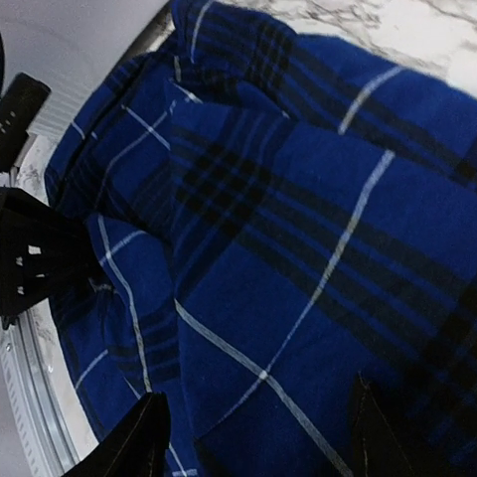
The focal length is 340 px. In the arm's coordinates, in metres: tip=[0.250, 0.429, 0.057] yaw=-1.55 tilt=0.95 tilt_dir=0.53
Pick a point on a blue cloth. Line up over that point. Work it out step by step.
Blue cloth: at (309, 214)
Spot straight below the gripper: (289, 398)
Offset right in the picture ~ 0.013 m
Offset up in the picture ~ 0.066 m
Picture right, in the arm's axes = (cos(yaw), sin(yaw)) = (cos(-1.55), sin(-1.55)) = (0.021, -1.000)
Picture up, in the arm's axes = (-sin(yaw), cos(yaw)) = (1.000, 0.021)
Move = offset right * picture right + offset up * picture up = 0.013 * (0.021, -1.000) + 0.066 * (1.000, 0.021) = (0.066, -0.012) m
Goal = tip + move = (0.250, 0.429) + (0.066, -0.012) = (0.316, 0.417) m
Distance to move = sqrt(0.066**2 + (-0.012)**2) = 0.067 m
Already lined up (within 0.02 m)? 0.067 >= 0.02, so no
